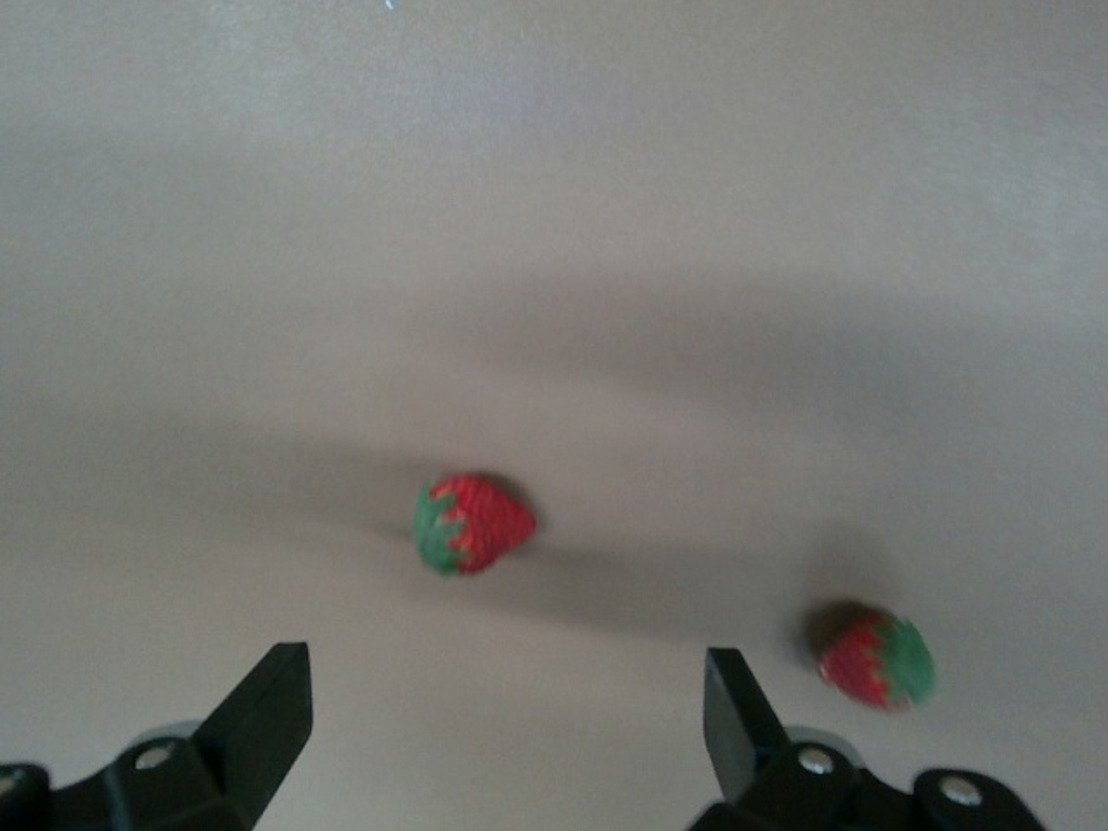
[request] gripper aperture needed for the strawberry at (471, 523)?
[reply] 3.5 cm
